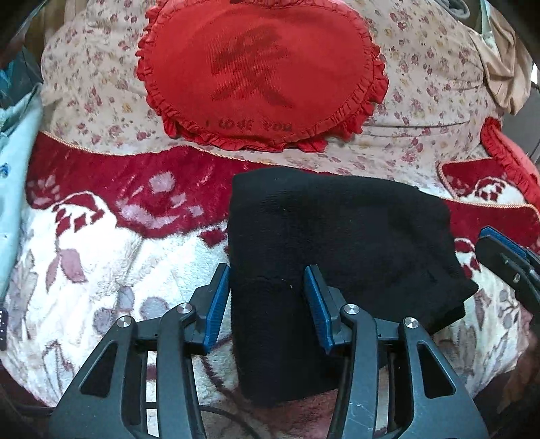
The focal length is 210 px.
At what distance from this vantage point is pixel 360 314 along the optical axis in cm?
7.3

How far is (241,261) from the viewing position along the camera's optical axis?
4.79 inches

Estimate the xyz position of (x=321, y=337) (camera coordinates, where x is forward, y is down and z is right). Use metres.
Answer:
(0.072, 0.047, 0.022)

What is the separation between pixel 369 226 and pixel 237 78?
250 mm

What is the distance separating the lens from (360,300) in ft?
0.392

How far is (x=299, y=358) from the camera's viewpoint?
96 millimetres

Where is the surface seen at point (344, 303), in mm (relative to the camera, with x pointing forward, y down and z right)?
(83, 36, 34)

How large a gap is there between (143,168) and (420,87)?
24.25 inches

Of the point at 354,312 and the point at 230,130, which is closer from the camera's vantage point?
the point at 354,312

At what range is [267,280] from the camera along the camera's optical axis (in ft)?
0.371

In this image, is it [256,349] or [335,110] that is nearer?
[256,349]

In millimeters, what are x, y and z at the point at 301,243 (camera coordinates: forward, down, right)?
(129, 14, 21)

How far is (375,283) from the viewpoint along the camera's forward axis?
12.7cm

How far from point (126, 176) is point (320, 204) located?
23.4 cm

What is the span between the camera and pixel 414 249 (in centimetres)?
14.5

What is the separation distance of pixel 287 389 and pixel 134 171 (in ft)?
0.901

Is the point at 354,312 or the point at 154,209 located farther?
the point at 154,209

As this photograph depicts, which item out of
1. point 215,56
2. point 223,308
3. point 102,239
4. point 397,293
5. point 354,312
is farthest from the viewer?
point 215,56

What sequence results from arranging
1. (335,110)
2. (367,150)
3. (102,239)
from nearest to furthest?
(102,239) < (335,110) < (367,150)

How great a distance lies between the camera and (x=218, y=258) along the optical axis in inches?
6.43

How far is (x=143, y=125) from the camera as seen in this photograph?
13.51 inches

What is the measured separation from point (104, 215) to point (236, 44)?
0.270 m

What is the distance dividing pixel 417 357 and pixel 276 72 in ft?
1.041
